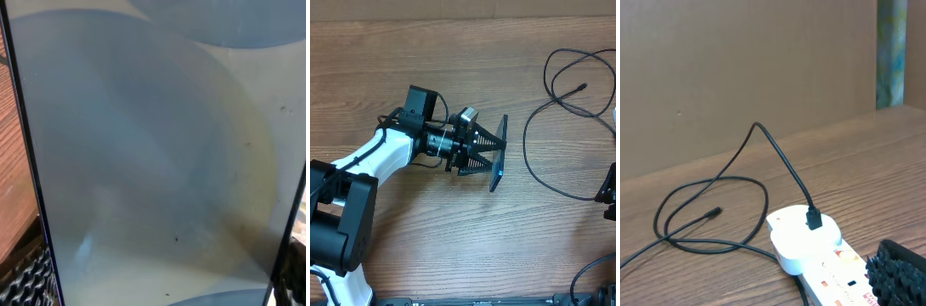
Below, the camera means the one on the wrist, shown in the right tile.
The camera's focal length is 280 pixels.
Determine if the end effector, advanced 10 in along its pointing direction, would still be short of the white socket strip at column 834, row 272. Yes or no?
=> No.
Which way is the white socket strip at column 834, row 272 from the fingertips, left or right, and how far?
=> Right: 3.4 in.
